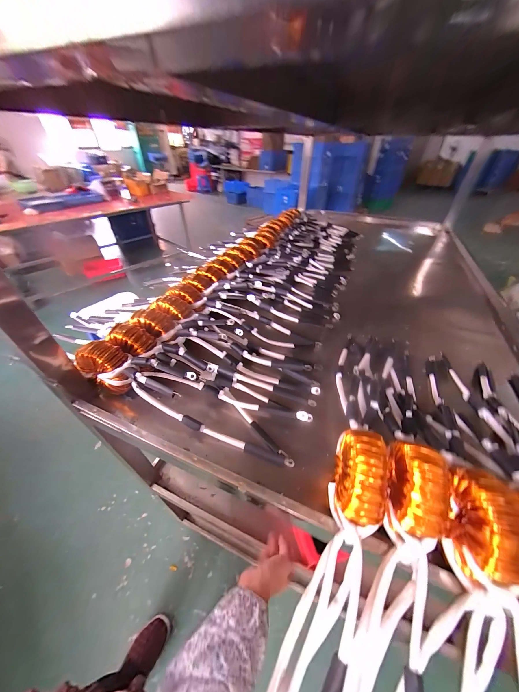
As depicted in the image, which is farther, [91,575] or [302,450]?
[91,575]

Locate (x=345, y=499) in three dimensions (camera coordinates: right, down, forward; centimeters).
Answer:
(8.7, 15.5, 23.3)

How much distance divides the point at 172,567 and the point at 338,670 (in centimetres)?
105.7

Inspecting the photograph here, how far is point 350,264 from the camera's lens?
2.823 feet

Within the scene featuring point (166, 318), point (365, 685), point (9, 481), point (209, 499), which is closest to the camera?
point (365, 685)

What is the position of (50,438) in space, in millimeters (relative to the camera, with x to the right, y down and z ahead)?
(-1678, 742, 1846)

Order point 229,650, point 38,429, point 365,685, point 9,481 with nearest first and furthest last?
point 365,685 → point 229,650 → point 9,481 → point 38,429

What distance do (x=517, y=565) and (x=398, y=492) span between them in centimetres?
8.9

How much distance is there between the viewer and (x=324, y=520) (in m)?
0.257

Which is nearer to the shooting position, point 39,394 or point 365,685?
point 365,685

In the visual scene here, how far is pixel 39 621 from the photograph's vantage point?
0.815 m

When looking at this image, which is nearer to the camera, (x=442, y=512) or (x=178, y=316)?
(x=442, y=512)

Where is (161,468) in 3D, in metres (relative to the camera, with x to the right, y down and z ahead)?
(-0.295, 0.368, 0.695)

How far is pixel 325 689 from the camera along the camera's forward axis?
0.186m

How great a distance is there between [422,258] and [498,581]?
1.242 meters

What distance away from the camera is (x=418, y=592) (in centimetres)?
20.1

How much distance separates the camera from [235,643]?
0.955 ft

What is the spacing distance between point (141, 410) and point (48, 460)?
2.118m

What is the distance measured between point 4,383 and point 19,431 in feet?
1.427

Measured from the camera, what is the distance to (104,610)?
33.00 inches

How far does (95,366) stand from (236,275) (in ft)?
1.316

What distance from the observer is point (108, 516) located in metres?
1.049

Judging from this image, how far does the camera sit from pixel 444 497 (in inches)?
8.46
